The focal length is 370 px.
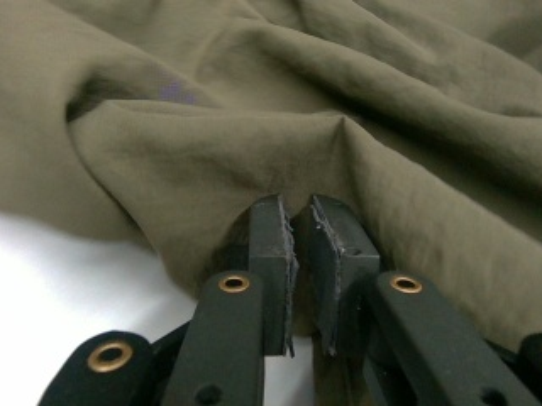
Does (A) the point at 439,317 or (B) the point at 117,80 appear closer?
(A) the point at 439,317

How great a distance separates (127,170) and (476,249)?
92mm

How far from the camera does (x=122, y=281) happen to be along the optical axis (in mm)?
124

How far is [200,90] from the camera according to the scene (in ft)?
0.471

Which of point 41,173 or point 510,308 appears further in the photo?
point 41,173

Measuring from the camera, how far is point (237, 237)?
10.1 cm

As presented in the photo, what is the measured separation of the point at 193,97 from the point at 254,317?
104 mm

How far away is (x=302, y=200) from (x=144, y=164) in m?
0.046

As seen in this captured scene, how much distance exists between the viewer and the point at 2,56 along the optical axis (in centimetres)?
13.6

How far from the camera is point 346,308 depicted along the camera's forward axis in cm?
8.0

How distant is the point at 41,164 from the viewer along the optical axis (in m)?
0.121

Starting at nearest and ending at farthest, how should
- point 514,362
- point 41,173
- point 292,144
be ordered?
1. point 514,362
2. point 292,144
3. point 41,173

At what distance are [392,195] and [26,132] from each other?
0.120 m

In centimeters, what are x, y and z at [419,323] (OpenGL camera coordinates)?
(2.4, -2.0, -6.1)

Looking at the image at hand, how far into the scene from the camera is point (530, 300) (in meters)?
0.078

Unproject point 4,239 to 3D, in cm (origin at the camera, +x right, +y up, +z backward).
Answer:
(-9.5, -1.3, -12.8)

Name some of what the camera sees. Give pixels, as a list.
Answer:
- olive-green thin woven garment (429,127)

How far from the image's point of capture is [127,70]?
13.5cm
